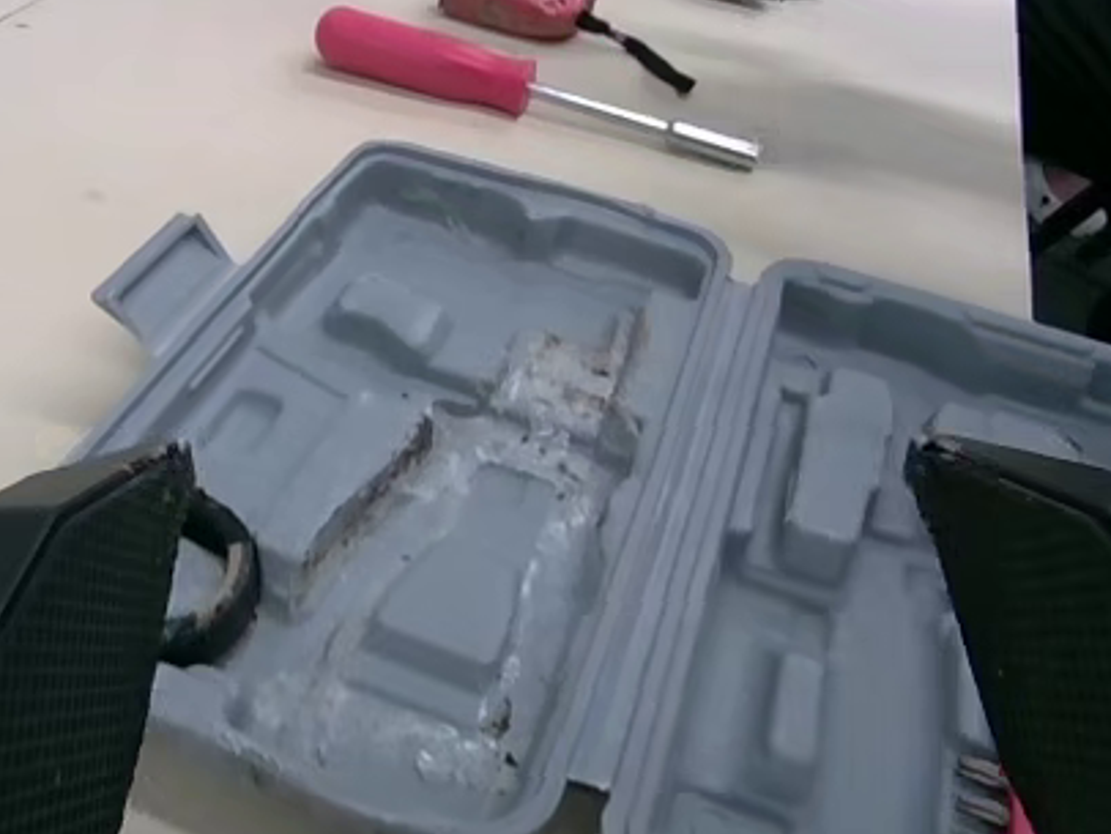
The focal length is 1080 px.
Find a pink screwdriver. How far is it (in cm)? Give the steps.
Location: (359, 42)
Endpoints: (316, 31), (758, 154)
Size in the image = sqrt((758 - 316)^2 + (154 - 31)^2) = 459 px
Real size: about 17.3 cm
Depth = focal length * real size / size in the image = 1080 * 17.3 / 459 = 40.7 cm
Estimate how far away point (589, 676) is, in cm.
20.5
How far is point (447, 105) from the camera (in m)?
0.409
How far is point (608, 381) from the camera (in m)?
0.283
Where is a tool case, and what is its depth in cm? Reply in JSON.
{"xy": [567, 485], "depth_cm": 25.5}
